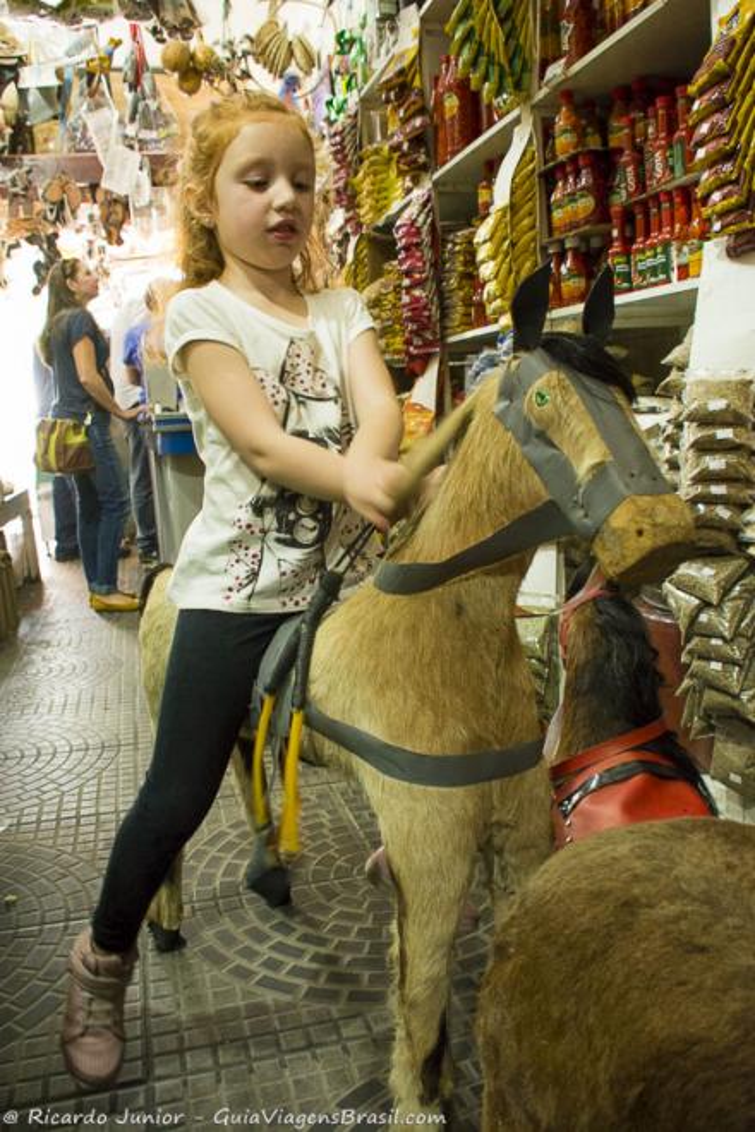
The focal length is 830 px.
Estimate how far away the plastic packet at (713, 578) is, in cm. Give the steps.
Edges: (664, 585), (743, 577)
Physical size ≈ 16.3 cm
Size in the image = sqrt((743 - 664)^2 + (585 - 577)^2) = 79 px
Distance from the camera = focal length * physical size / size in the image = 830 * 16.3 / 79 = 171.3 cm
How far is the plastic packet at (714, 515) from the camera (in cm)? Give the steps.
Edges: (693, 514), (741, 520)
Physical size ≈ 10.1 cm
Size in the image = sqrt((741 - 693)^2 + (520 - 514)^2) = 48 px
Distance from the camera = focal length * physical size / size in the image = 830 * 10.1 / 48 = 174.6 cm
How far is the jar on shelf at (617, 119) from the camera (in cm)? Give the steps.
Edges: (618, 88), (618, 151)
Physical size ≈ 17.9 cm
Size in the image = 151 - 88 = 63 px
Distance from the camera = focal length * physical size / size in the image = 830 * 17.9 / 63 = 235.8 cm
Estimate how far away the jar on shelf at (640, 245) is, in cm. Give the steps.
Edges: (641, 201), (638, 288)
Physical size ≈ 24.0 cm
Size in the image = sqrt((641 - 638)^2 + (288 - 201)^2) = 87 px
Distance from the camera = focal length * physical size / size in the image = 830 * 24.0 / 87 = 229.0 cm
